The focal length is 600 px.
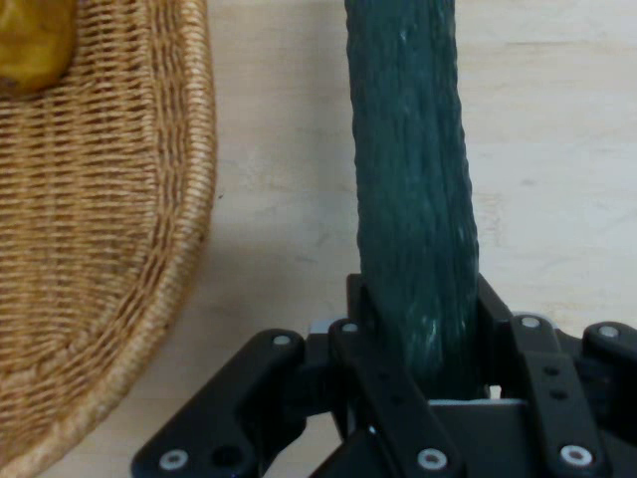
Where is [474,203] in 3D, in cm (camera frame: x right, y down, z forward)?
(7.1, -1.6, 27.5)

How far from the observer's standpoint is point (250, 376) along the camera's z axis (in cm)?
12.9

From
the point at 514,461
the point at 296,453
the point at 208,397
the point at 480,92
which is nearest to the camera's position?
the point at 514,461

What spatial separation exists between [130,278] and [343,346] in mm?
168

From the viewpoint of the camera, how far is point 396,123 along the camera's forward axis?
6.65 inches

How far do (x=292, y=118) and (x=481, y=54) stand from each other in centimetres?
9.5

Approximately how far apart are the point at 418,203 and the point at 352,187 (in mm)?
119

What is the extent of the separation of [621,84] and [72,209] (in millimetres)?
263

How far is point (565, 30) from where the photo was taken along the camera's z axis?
0.939ft

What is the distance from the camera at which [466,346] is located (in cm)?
16.4

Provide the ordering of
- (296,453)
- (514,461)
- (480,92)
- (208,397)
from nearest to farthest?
(514,461), (208,397), (296,453), (480,92)

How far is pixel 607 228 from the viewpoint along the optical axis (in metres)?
0.27

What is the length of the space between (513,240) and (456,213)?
0.11m

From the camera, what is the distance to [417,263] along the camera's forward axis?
16.4 cm

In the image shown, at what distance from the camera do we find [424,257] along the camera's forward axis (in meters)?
0.16

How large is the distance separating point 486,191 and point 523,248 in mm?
30

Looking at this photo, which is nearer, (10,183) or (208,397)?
(208,397)

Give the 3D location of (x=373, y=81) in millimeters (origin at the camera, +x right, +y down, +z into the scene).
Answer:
(16, -45, 173)

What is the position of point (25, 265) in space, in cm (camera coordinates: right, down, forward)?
(-13.9, 1.3, 28.8)

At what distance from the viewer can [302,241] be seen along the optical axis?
0.28 m

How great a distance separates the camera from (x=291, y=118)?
294 mm

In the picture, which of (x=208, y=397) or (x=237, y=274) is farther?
(x=237, y=274)

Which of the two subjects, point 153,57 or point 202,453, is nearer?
point 202,453
